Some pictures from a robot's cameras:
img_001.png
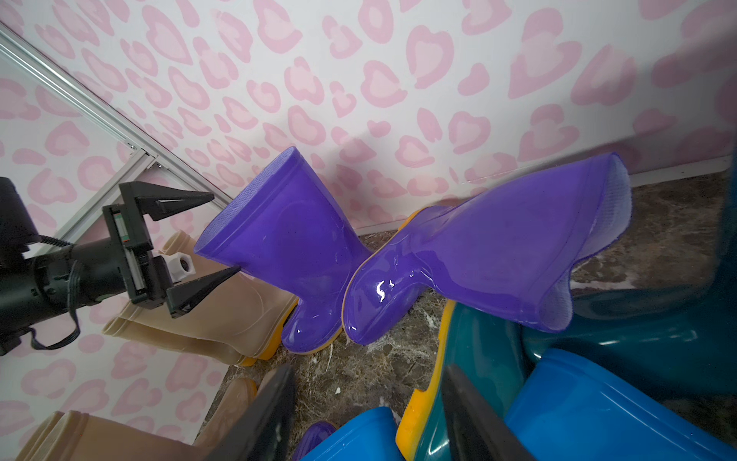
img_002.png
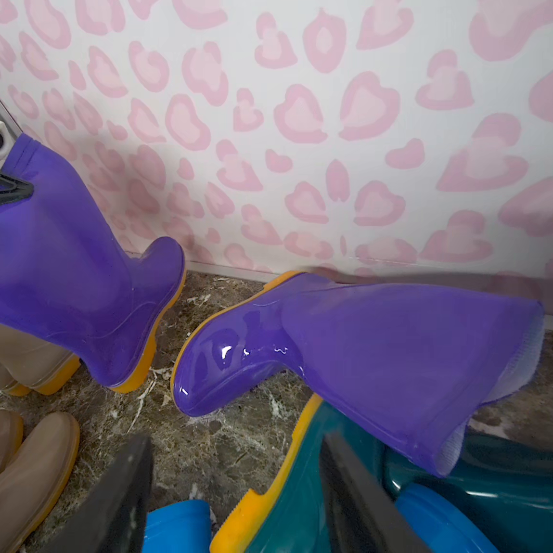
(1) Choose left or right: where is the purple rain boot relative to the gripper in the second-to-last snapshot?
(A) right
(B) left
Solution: (A) right
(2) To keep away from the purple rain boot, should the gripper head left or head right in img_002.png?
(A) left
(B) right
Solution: (A) left
